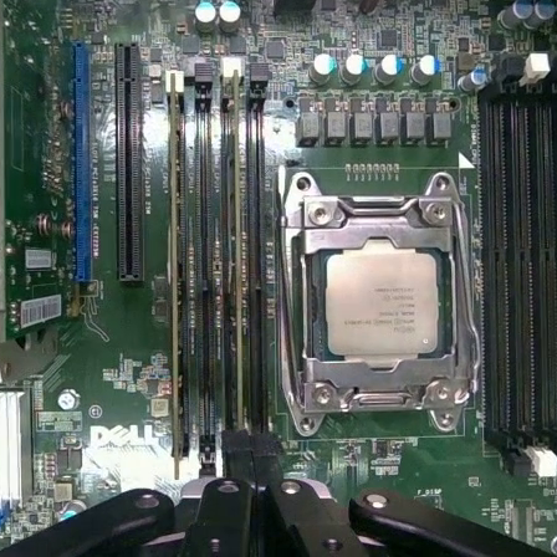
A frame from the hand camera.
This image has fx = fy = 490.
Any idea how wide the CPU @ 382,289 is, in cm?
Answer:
4.4 centimetres or so.
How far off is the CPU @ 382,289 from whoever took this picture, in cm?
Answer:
Roughly 18.8 centimetres from the viewpoint.
